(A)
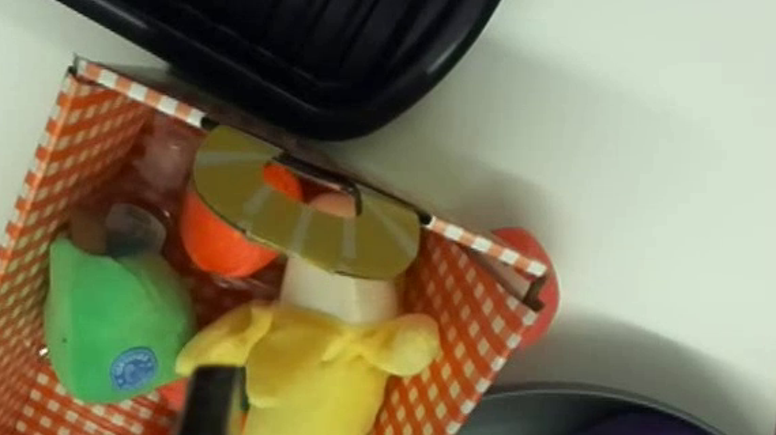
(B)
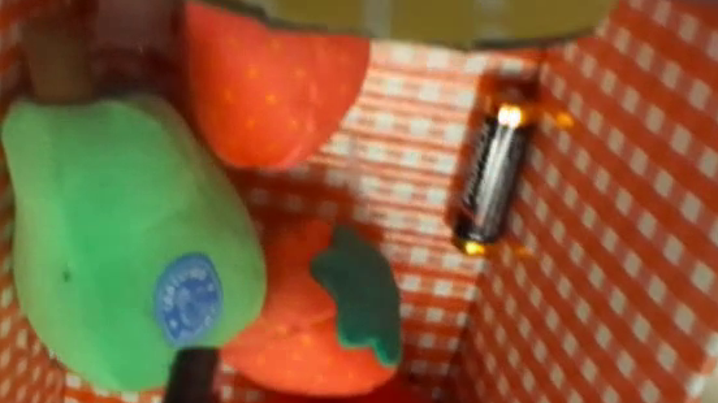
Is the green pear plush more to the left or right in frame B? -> Left.
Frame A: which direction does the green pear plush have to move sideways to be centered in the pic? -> Right.
